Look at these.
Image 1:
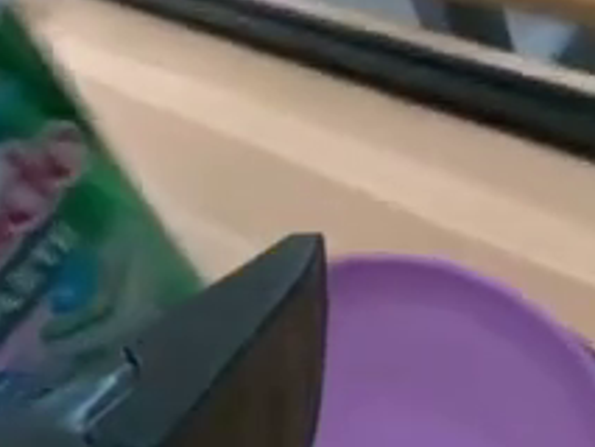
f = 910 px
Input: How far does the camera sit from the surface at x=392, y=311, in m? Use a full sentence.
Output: Looking through the camera, the surface at x=392, y=311 is about 0.296m away.
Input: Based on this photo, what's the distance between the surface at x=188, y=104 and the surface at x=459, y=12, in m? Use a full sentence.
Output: In the real scene, the surface at x=188, y=104 and the surface at x=459, y=12 are separated by 0.153m, point to point.
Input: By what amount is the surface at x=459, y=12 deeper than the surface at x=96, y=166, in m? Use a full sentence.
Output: With the surface at x=96, y=166 set to zero depth, the surface at x=459, y=12 sits at 0.144m.
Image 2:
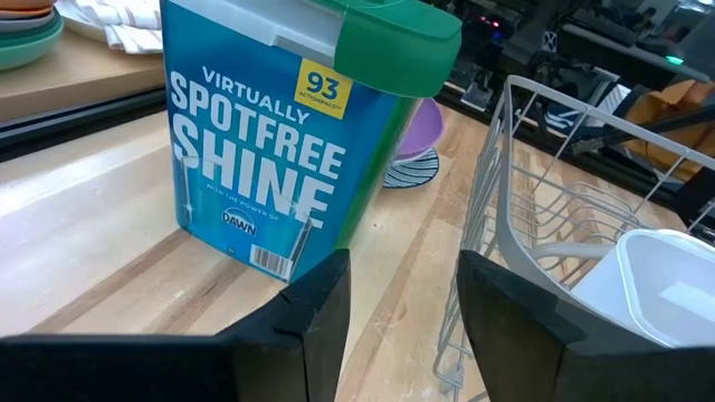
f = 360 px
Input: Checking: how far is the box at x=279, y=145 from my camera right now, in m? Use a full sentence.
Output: The picture puts the box at x=279, y=145 at a depth of 0.204m.
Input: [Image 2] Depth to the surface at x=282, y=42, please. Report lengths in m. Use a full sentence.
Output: The depth at the surface at x=282, y=42 is 0.168m.
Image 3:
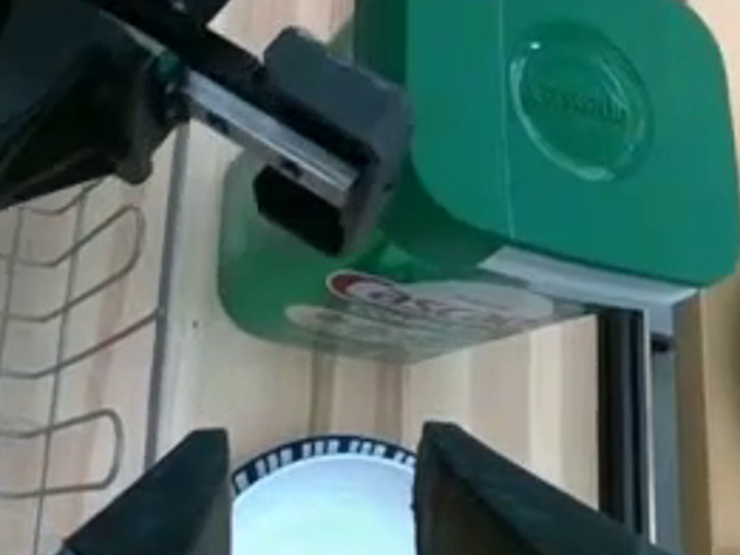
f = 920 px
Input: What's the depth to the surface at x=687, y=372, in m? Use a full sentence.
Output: The surface at x=687, y=372 appears at a camera distance of 0.665m.
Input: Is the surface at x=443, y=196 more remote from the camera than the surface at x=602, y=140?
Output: no
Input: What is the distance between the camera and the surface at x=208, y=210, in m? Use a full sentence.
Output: Looking through the camera, the surface at x=208, y=210 is about 0.487m away.
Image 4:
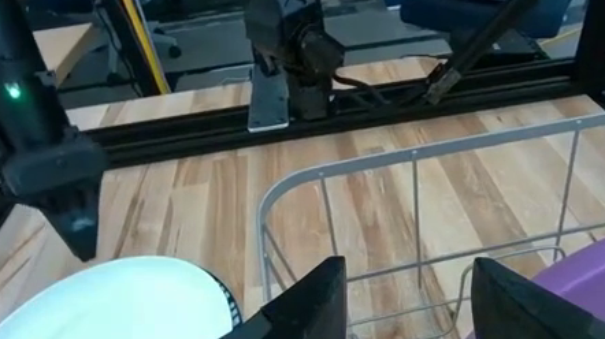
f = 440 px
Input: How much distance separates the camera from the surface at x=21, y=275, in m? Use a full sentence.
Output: The surface at x=21, y=275 sits 0.462m from the camera.
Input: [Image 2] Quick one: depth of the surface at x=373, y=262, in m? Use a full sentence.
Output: Measured from the camera, the surface at x=373, y=262 is 0.322m away.
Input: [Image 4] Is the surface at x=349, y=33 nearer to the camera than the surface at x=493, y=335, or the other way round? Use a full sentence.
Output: Comparing the surface at x=493, y=335 and the surface at x=349, y=33, the smaller distance from the camera belongs to the surface at x=493, y=335.
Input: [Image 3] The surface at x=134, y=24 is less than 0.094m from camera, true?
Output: no
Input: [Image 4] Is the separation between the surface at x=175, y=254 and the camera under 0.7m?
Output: yes
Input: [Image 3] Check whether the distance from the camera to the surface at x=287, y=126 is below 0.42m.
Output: yes
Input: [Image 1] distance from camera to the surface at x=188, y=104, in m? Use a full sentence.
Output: The distance between the camera and the surface at x=188, y=104 comes out to 0.475m.
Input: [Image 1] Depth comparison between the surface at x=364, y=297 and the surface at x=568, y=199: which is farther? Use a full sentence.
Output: Seen from the camera, of the surface at x=364, y=297 and the surface at x=568, y=199 the further one is the surface at x=568, y=199.
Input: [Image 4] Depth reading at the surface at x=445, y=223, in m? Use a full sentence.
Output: From the look of it, the surface at x=445, y=223 is 0.422m from the camera.
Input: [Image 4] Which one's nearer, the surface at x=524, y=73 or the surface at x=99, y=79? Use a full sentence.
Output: Comparing the surface at x=524, y=73 with the surface at x=99, y=79, the nearer to the camera is the surface at x=524, y=73.
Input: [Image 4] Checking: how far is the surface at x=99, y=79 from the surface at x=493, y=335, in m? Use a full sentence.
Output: distance from the surface at x=99, y=79 to the surface at x=493, y=335 is roughly 3.037m
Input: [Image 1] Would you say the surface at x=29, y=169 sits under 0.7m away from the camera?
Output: yes
